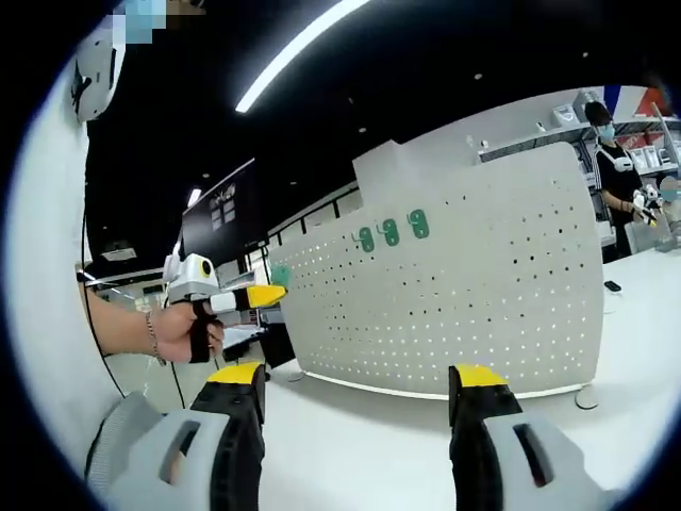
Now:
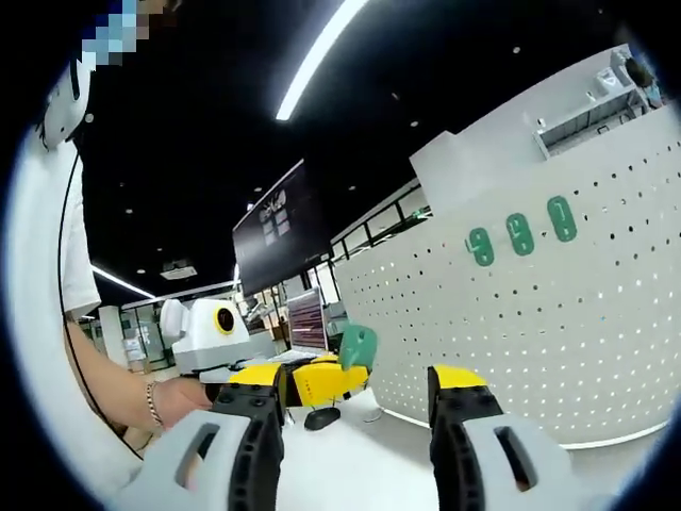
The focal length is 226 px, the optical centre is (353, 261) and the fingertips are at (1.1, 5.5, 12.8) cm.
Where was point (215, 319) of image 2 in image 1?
[201, 266]
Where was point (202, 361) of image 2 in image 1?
[193, 288]
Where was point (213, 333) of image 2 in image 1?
[199, 275]
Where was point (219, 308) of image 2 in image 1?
[203, 260]
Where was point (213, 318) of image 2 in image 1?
[200, 265]
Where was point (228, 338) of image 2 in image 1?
[207, 279]
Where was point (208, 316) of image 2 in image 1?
[197, 263]
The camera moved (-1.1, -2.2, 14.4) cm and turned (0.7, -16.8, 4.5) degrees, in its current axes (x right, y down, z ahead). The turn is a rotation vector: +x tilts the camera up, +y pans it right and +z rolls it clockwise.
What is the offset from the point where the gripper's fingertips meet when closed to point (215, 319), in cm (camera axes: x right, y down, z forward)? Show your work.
Same point in image 1: (201, 266)
Lens distortion: too large to triangulate
Depth by eye ≈ 15.7 cm
Right of the camera ≈ -11.4 cm
Down from the camera ≈ 4.8 cm
Offset = (right, down, depth) − fingertips = (-11.4, 4.8, 15.7) − (1.1, 5.5, 12.8) = (-12.5, -0.7, 2.9) cm
Between the fingers? no
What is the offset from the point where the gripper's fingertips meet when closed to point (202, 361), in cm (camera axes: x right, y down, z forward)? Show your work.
Same point in image 1: (193, 288)
Lens distortion: too large to triangulate
Depth by eye ≈ 13.5 cm
Right of the camera ≈ -11.8 cm
Down from the camera ≈ 7.8 cm
Offset = (right, down, depth) − fingertips = (-11.8, 7.8, 13.5) − (1.1, 5.5, 12.8) = (-12.9, 2.3, 0.7) cm
Between the fingers? no
